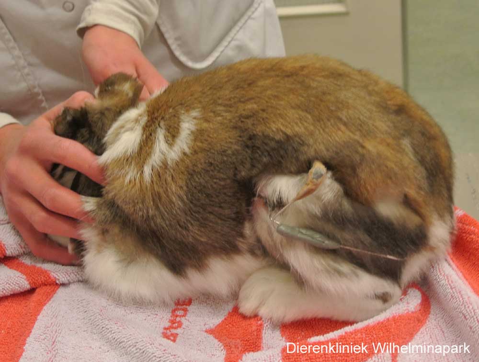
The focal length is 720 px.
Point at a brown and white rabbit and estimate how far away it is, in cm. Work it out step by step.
Pixel: (256, 170)
Edges: (55, 176), (452, 196)
Size in the image = √((452 - 55)² + (196 - 176)²) = 398 px
Physical size ≈ 33.0 cm
Distance = focal length · physical size / size in the image = 720 · 33.0 / 398 = 59.7 cm
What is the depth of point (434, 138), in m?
0.601
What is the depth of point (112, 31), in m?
0.753
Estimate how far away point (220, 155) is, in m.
0.583
